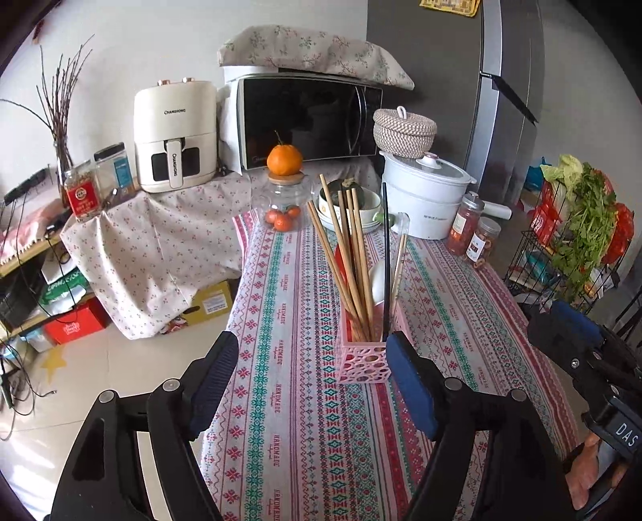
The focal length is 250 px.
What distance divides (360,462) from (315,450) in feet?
0.177

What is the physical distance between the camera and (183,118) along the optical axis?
457mm

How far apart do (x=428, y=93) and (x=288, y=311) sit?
0.874 m

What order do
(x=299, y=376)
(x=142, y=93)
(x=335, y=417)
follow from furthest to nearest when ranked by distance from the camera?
(x=142, y=93) > (x=299, y=376) > (x=335, y=417)

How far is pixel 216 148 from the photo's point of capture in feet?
1.973

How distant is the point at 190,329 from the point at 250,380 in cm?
52.9

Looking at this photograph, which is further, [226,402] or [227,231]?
[227,231]

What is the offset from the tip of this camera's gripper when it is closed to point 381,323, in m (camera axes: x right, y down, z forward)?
(0.085, 0.032, 0.165)

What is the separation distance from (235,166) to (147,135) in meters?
0.273

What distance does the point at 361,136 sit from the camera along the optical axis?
27.41 inches

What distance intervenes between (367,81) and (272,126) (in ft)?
1.126

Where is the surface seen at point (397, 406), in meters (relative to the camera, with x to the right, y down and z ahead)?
(0.110, 0.179, 0.275)

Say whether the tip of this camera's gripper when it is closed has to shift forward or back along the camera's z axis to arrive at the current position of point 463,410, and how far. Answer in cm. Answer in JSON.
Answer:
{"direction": "back", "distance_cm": 7.1}

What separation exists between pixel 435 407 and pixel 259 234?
55.0cm

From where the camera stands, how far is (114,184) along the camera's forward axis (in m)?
0.458

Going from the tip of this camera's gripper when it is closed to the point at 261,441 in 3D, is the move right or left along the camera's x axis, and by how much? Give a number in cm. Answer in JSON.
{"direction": "left", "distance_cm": 6.1}

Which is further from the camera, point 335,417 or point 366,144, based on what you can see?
point 366,144

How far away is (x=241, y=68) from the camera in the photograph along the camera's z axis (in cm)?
44.1

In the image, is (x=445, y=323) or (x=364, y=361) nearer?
(x=364, y=361)

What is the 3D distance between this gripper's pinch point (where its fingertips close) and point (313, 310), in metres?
0.276

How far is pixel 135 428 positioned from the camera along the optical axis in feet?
0.184

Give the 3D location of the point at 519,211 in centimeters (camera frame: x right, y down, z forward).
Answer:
(205.9, -58.9, 176.5)

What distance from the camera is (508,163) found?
73.1cm

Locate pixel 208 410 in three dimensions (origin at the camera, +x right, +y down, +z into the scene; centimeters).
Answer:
(-3.8, 5.0, 7.3)

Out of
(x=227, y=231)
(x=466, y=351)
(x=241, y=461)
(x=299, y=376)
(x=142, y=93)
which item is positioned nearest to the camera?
(x=241, y=461)

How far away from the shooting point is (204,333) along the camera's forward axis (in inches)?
28.19

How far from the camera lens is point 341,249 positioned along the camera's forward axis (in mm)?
277
